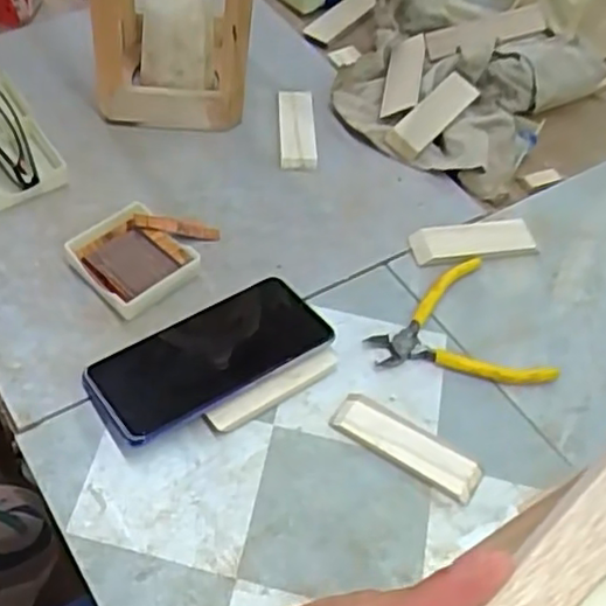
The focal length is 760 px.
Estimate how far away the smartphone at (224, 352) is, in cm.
51.8
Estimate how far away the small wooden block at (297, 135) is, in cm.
65.0
